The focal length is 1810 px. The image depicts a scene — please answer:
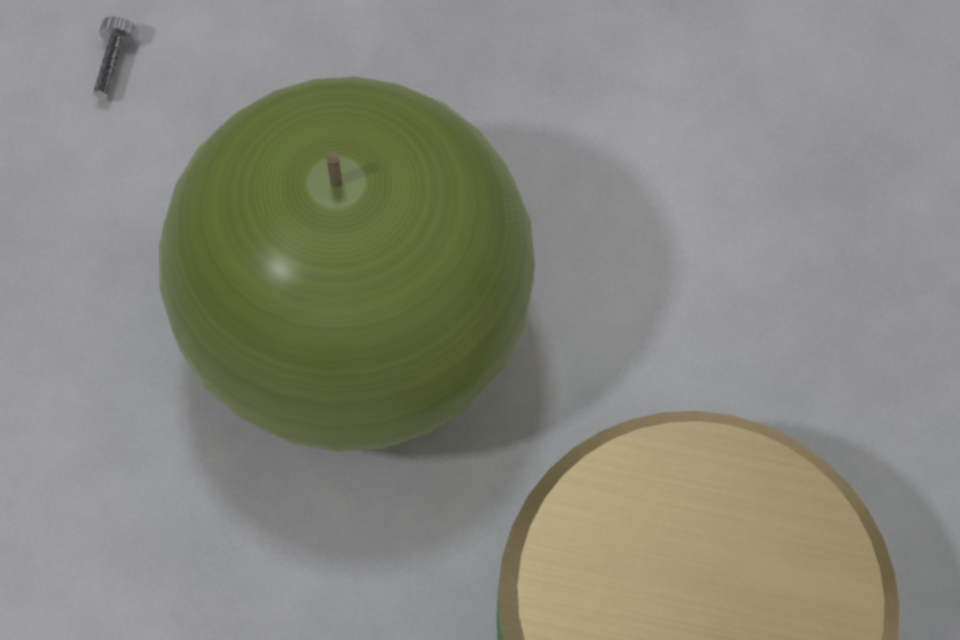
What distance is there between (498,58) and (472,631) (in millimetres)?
153

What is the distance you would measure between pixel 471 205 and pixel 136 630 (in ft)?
0.414

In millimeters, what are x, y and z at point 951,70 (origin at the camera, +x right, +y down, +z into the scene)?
(123, -65, 473)

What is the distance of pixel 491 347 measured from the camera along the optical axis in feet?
1.272

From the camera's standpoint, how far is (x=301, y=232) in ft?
1.207

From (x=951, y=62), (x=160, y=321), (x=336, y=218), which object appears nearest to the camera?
(x=336, y=218)

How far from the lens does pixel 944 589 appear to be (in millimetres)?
416

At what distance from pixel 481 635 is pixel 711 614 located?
0.195 ft

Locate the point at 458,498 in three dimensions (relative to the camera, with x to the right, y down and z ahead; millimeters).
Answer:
(-5, 42, 425)

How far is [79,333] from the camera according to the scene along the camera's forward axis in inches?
17.38

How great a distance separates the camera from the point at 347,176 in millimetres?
372

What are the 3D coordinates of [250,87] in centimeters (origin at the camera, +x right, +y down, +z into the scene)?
(-6.0, -6.0, 47.0)

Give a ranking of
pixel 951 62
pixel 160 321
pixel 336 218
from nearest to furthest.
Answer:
1. pixel 336 218
2. pixel 160 321
3. pixel 951 62

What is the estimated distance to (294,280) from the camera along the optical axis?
14.46 inches

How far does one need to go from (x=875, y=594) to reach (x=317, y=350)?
127mm

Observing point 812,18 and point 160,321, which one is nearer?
point 160,321

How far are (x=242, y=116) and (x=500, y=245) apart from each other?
0.206 ft

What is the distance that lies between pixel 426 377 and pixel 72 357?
10.7 cm

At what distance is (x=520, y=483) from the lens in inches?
16.78

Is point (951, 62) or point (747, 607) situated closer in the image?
point (747, 607)

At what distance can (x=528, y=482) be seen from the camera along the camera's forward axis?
1.399 feet

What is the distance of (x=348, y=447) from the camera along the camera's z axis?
39.7 cm
